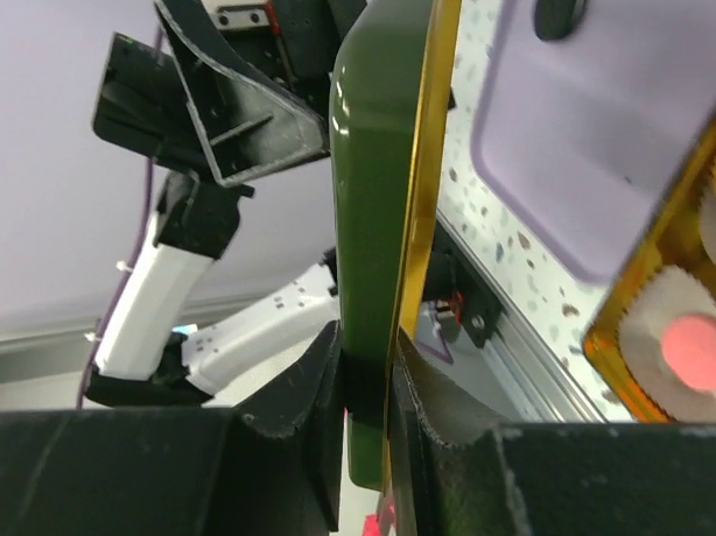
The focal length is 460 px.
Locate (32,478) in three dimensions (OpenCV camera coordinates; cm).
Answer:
(-2.2, 1.4, 3.1)

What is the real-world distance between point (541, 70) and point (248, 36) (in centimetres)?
23.2

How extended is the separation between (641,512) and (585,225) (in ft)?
1.160

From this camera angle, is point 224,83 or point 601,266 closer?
point 224,83

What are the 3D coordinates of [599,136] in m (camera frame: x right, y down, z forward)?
(0.171, -0.093, 0.318)

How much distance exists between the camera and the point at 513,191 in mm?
426

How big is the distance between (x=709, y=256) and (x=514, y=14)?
0.267m

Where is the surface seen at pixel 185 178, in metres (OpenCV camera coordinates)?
(-0.138, -0.071, 0.372)

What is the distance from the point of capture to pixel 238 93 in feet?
0.783

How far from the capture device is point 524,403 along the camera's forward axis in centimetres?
44.8

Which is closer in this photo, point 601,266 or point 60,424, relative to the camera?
point 60,424

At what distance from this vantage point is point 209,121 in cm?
24.5

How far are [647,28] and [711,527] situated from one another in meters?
0.331

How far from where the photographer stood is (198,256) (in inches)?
16.00

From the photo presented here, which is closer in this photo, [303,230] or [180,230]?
[180,230]

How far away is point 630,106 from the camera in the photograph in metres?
0.292

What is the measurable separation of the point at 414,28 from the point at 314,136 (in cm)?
13.3

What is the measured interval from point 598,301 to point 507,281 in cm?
11.9

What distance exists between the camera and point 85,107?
59.5 cm

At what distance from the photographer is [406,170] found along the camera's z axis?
80 millimetres

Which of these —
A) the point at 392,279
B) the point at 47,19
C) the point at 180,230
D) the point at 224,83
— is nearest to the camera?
the point at 392,279

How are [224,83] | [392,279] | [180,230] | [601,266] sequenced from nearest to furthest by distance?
[392,279], [224,83], [601,266], [180,230]

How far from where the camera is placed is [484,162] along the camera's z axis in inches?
18.38
